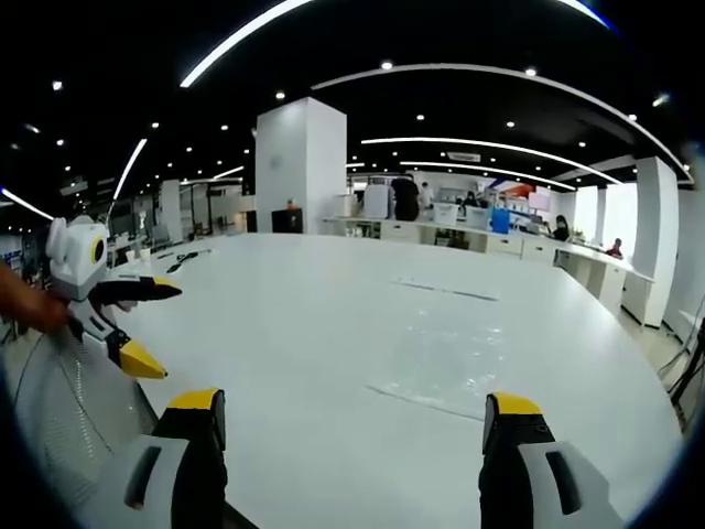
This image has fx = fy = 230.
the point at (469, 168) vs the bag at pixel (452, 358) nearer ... The bag at pixel (452, 358)
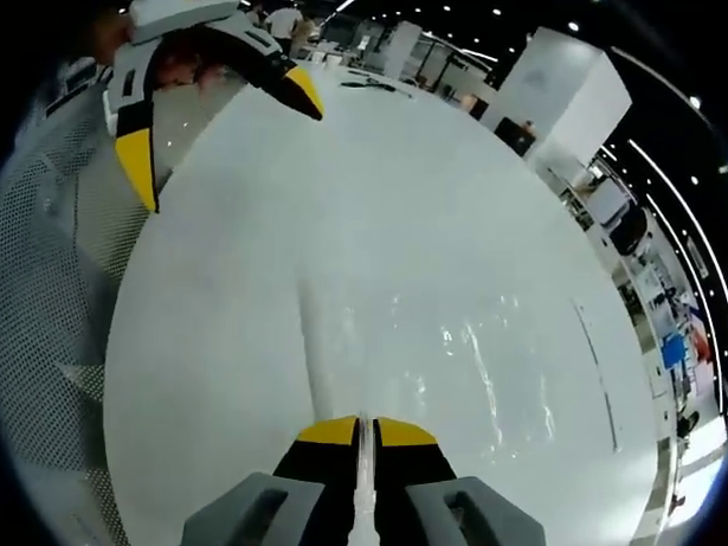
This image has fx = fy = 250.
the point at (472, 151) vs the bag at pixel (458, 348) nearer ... The bag at pixel (458, 348)
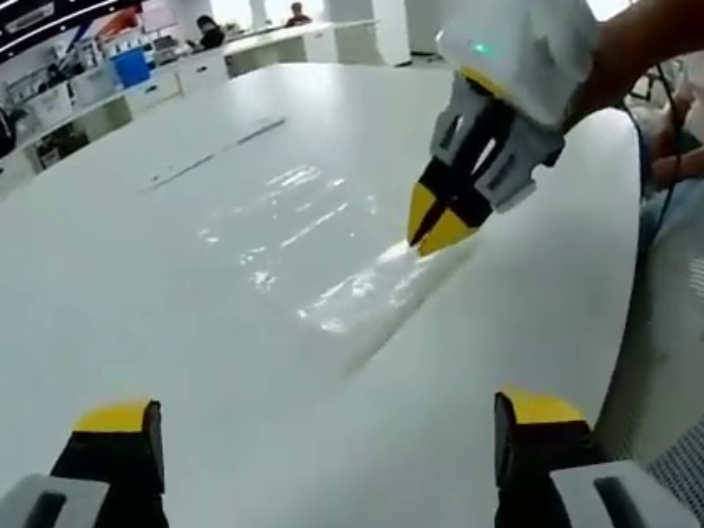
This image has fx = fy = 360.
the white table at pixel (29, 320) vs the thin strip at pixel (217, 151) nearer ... The white table
